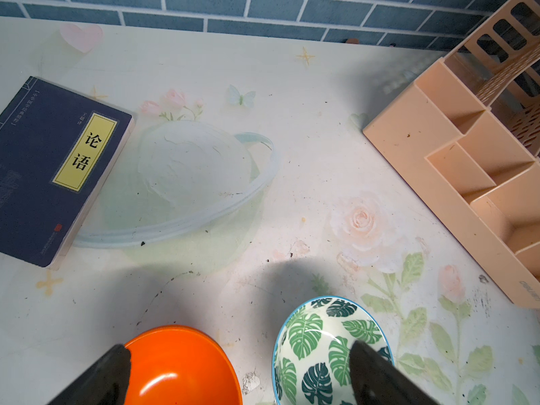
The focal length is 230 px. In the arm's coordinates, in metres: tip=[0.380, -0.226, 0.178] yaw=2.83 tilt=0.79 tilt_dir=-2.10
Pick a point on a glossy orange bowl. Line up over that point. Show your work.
Glossy orange bowl: at (181, 366)
Going straight down, the gripper lands at: (207, 309)
Gap right in the image ≈ -0.024 m
Gap up in the image ≈ -0.043 m
Image right, in the arm's axes = (cos(yaw), sin(yaw)) = (cos(2.83), sin(2.83)) = (-0.952, 0.307)
Image up, in the arm's axes = (-sin(yaw), cos(yaw)) = (-0.307, -0.952)
Move = gap right * image right + gap up * image up = -0.024 * (-0.952, 0.307) + (-0.043) * (-0.307, -0.952) = (0.036, 0.034) m
New position = tip + move = (0.380, -0.226) + (0.036, 0.034) = (0.416, -0.192) m
Length of the move = sqrt(0.036^2 + 0.034^2) = 0.050 m
Lined up to begin with (within 0.02 m)? 0.050 >= 0.02, so no
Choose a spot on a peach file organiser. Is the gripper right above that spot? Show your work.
Peach file organiser: at (462, 132)
Going straight down, the gripper lands at: (207, 309)
Gap right in the image ≈ 0.287 m
Gap up in the image ≈ 0.184 m
Image right, in the arm's axes = (cos(yaw), sin(yaw)) = (cos(2.83), sin(2.83)) = (-0.952, 0.307)
Image up, in the arm's axes = (-sin(yaw), cos(yaw)) = (-0.307, -0.952)
Move = gap right * image right + gap up * image up = 0.287 * (-0.952, 0.307) + 0.184 * (-0.307, -0.952) = (-0.330, -0.087) m
New position = tip + move = (0.380, -0.226) + (-0.330, -0.087) = (0.050, -0.313) m
Length of the move = sqrt((-0.330)^2 + (-0.087)^2) = 0.341 m
Lined up (within 0.02 m)? 0.341 >= 0.02, so no
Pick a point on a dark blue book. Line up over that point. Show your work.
Dark blue book: at (14, 201)
Going straight down, the gripper lands at: (207, 309)
Gap right in the image ≈ -0.201 m
Gap up in the image ≈ 0.101 m
Image right, in the arm's axes = (cos(yaw), sin(yaw)) = (cos(2.83), sin(2.83)) = (-0.952, 0.307)
Image up, in the arm's axes = (-sin(yaw), cos(yaw)) = (-0.307, -0.952)
Move = gap right * image right + gap up * image up = -0.201 * (-0.952, 0.307) + 0.101 * (-0.307, -0.952) = (0.160, -0.158) m
New position = tip + move = (0.380, -0.226) + (0.160, -0.158) = (0.540, -0.384) m
Length of the move = sqrt(0.160^2 + (-0.158)^2) = 0.225 m
Lined up to begin with (within 0.02 m)? 0.225 >= 0.02, so no
